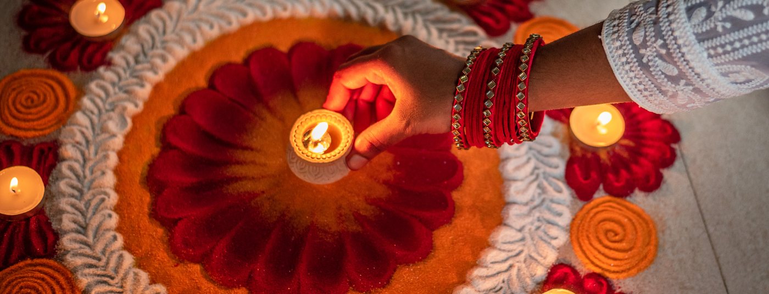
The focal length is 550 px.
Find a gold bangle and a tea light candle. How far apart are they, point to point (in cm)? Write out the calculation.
Gold bangle: at (490, 95), depth ≈ 31.4 cm
Tea light candle: at (320, 146), depth ≈ 34.4 cm
Offset across the image ≈ 10.6 cm
Depth offset = 34.4 − 31.4 = 3.0 cm
Total distance = √(offset across the image² + depth offset²) = √(10.6² + 3.0²) = 11.0 cm
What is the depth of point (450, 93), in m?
0.324
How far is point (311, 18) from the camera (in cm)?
42.7
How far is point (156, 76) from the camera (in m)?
0.389
